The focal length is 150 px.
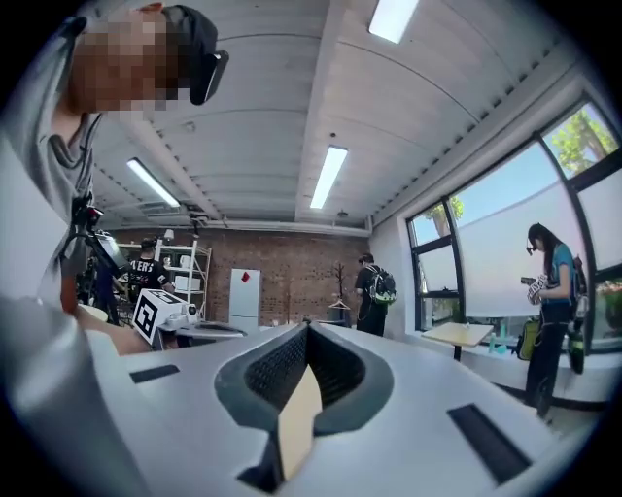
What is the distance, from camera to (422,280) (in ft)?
6.554

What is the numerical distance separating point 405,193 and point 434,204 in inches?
19.52

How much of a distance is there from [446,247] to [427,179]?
3.272 feet

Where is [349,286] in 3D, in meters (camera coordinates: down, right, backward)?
(0.691, 0.768, -2.868)

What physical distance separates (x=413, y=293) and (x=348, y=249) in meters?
1.510

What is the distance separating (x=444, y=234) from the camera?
161.6cm

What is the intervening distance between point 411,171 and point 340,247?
1893 millimetres

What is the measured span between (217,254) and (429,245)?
147.54 inches

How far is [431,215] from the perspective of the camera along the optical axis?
1800 millimetres

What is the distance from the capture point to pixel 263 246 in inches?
112.42

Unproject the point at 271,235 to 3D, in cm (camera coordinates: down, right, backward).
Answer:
(-34.7, -79.8, -291.3)

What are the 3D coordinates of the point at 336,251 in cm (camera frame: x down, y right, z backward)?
(-1.3, 53.3, -303.2)

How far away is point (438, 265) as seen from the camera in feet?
5.701

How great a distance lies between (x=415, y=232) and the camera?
84.31 inches

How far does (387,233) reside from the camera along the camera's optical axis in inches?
99.30

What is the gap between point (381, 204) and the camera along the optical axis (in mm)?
2466

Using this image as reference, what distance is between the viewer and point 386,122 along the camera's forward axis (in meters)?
1.183

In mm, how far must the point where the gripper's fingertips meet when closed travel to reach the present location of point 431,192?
2446

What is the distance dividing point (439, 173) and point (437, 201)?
0.413m
